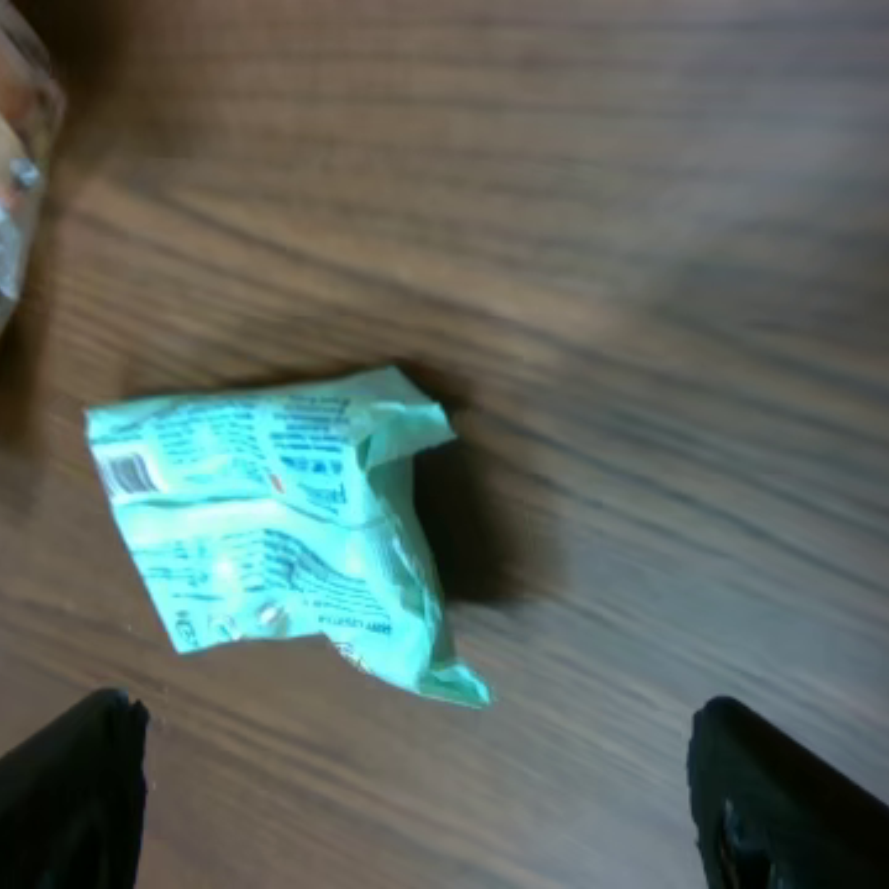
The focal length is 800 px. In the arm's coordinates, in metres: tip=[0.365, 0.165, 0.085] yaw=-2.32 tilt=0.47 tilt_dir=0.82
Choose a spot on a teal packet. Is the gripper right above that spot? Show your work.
Teal packet: at (255, 477)
Going straight down, the gripper lands at: (632, 454)
Offset right in the picture ≈ -0.083 m
Offset up in the picture ≈ -0.016 m
Picture right, in the arm's axes = (cos(yaw), sin(yaw)) = (cos(-2.32), sin(-2.32)) = (-0.681, -0.732)
Picture up, in the arm's axes = (-sin(yaw), cos(yaw)) = (0.732, -0.681)
Move = offset right × picture right + offset up × picture up = -0.083 × (-0.681, -0.732) + (-0.016) × (0.732, -0.681) = (0.045, 0.072) m
New position = tip + move = (0.365, 0.165) + (0.045, 0.072) = (0.410, 0.237) m
Length of the move = √(0.045² + 0.072²) = 0.085 m
Lined up (within 0.02 m)? 0.085 ≥ 0.02, so no
